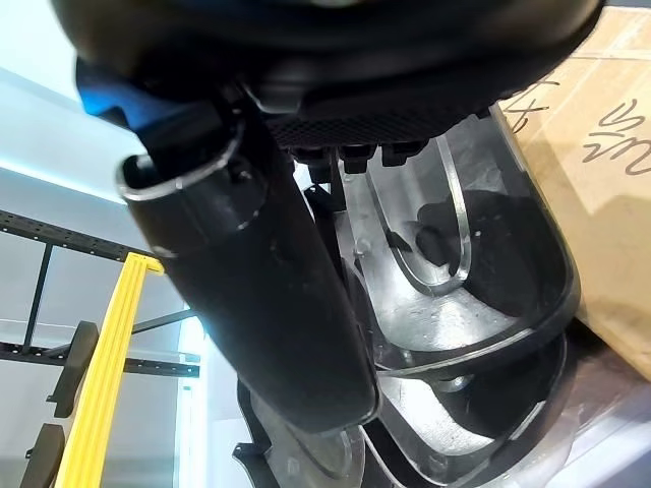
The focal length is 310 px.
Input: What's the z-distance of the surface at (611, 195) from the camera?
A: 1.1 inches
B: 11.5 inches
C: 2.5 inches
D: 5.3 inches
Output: D
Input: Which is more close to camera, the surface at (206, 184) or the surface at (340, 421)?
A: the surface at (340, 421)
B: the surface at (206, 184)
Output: B
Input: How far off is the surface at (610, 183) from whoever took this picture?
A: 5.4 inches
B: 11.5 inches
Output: A
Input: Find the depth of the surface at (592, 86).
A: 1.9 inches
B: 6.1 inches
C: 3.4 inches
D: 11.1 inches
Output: B
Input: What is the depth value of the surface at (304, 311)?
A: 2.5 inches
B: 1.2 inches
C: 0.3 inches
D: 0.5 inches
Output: A
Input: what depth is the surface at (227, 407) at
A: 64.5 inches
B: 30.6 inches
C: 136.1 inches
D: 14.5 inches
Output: D
